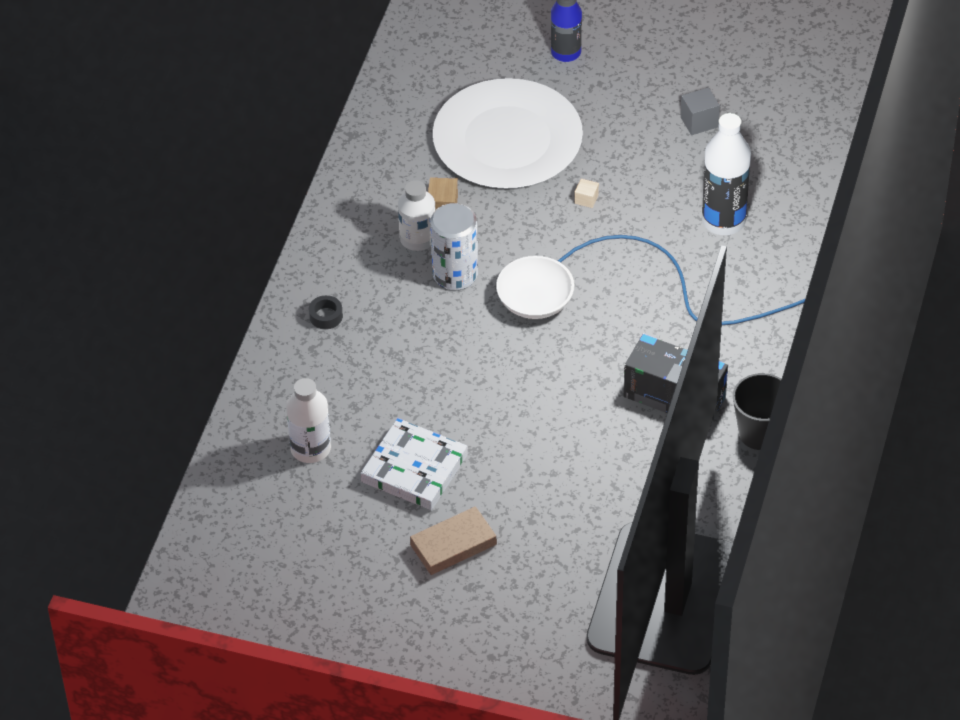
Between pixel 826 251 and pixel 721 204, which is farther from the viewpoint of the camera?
pixel 721 204

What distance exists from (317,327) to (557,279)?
35.4 centimetres

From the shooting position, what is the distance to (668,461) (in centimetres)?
399.6

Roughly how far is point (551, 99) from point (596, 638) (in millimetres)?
985

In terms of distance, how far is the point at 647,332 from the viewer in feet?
15.037

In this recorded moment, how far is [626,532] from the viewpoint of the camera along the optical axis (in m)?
4.348

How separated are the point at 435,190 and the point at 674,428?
85.6 cm

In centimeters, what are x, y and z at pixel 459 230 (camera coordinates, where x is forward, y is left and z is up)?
(454.9, 2.9, 18.4)

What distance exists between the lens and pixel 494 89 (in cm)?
487.6

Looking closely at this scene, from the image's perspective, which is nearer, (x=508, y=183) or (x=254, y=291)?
(x=508, y=183)

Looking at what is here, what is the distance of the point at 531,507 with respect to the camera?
14.403 ft

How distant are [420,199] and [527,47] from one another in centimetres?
44.2

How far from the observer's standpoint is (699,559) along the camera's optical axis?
4318 mm

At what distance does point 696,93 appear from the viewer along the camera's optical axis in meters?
4.814

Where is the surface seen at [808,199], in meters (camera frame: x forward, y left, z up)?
(4.740, -0.486, 0.237)

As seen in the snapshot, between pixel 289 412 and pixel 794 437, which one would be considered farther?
pixel 289 412

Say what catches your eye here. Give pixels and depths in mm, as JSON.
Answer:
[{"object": "bottle", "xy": [726, 179], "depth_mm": 4604}, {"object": "box", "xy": [414, 464], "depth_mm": 4412}]

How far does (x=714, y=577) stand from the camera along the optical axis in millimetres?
4299
